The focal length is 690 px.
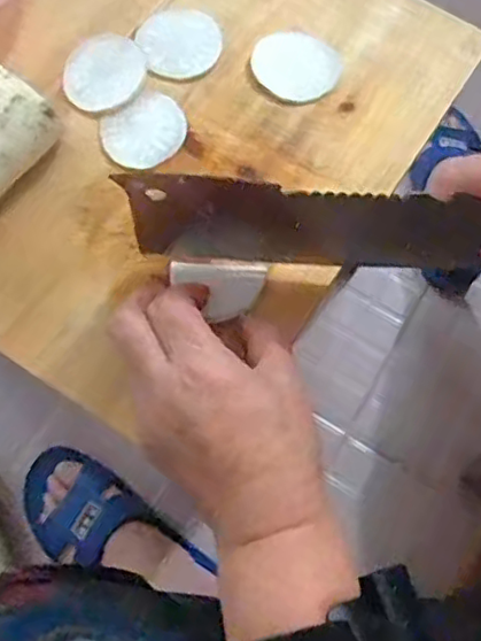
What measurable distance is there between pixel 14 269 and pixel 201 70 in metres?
0.17

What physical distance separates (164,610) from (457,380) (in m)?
0.54

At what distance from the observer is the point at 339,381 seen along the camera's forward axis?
831 millimetres

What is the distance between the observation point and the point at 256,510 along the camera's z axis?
1.057 feet

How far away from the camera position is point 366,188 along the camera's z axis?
0.42m

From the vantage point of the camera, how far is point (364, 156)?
427 mm

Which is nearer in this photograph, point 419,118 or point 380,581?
point 380,581

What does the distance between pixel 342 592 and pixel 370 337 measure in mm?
549

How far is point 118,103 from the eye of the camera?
0.44 m

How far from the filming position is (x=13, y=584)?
15.02 inches

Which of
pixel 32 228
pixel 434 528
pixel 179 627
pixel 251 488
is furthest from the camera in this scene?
pixel 434 528

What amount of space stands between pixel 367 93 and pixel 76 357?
0.808 feet

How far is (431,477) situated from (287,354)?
1.651 ft

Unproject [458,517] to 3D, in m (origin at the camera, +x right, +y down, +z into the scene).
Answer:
(0.245, 0.218, 0.786)

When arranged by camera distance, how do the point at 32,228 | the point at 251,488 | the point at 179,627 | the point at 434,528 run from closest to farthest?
1. the point at 251,488
2. the point at 179,627
3. the point at 32,228
4. the point at 434,528

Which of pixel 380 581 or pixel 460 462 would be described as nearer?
pixel 380 581

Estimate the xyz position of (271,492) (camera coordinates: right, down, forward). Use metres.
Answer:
(0.015, 0.076, 0.320)

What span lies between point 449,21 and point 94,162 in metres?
0.26

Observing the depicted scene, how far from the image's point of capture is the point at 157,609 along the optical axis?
0.39 meters

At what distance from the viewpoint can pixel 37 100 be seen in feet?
1.28

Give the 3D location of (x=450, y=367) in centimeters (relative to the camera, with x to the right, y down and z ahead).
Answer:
(25.4, 5.5, 83.1)

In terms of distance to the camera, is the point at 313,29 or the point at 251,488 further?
the point at 313,29

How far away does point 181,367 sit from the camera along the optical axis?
331 mm
